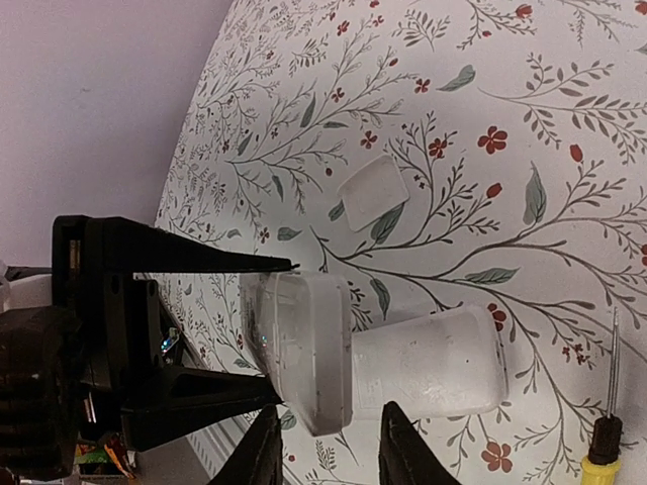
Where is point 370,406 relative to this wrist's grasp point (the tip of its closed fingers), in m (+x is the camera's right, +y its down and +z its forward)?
(0.025, 0.042, 0.087)

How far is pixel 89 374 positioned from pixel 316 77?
29.0 centimetres

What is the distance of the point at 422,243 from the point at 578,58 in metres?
0.14

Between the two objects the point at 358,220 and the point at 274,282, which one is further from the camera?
the point at 358,220

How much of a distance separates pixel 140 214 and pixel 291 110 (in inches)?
17.94

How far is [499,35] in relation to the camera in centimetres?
16.9

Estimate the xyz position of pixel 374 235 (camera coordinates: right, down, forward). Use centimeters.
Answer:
(3.2, -0.3, 22.1)

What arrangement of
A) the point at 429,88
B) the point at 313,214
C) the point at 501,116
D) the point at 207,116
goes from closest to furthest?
the point at 501,116 < the point at 429,88 < the point at 313,214 < the point at 207,116

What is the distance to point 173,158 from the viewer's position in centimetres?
57.8

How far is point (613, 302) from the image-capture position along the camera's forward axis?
114 mm

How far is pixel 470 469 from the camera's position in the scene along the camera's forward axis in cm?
14.5

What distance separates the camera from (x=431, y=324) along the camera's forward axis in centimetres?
16.3

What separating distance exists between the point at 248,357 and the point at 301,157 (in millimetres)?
188

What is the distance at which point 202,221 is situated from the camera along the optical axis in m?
0.42

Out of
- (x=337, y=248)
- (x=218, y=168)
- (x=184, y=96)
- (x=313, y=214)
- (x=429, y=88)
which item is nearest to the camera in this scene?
(x=429, y=88)

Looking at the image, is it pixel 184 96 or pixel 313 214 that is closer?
pixel 313 214

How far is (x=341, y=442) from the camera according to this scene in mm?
211

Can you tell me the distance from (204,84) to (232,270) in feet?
1.69

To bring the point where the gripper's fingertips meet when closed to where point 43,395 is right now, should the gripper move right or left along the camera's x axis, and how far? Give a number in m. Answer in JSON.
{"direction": "left", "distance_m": 0.055}

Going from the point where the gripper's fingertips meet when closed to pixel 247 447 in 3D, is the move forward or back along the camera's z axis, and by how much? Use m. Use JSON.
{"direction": "back", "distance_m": 0.024}

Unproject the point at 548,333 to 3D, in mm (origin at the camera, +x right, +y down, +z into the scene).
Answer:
(104, 44, 134)

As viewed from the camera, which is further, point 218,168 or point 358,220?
point 218,168

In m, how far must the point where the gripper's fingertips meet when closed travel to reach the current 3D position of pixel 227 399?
0.06

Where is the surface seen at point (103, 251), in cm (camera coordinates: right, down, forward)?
(-8.6, 0.4, 11.5)

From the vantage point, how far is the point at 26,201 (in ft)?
1.52

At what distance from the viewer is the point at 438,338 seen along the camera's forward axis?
0.16m

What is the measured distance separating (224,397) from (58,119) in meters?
0.61
